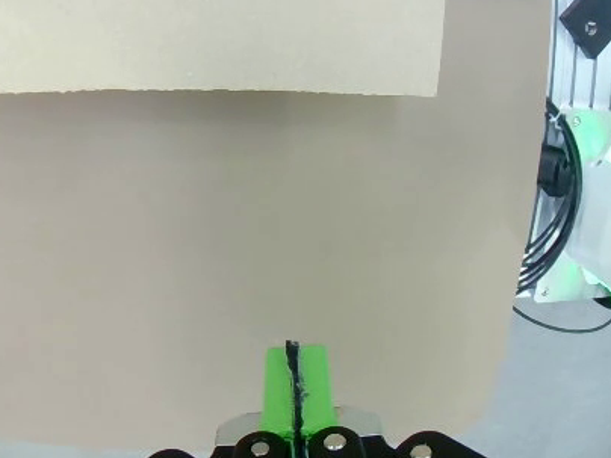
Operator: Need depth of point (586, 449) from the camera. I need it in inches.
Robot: Roughly 68.5in from the viewpoint.
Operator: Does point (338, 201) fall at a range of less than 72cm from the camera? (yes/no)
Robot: Yes
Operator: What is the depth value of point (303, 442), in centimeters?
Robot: 11.3cm or so.
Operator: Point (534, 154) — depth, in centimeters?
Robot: 42.3cm or so.
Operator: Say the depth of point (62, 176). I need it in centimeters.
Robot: Roughly 38.6cm from the viewpoint.
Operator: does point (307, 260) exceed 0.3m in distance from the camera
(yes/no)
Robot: Yes
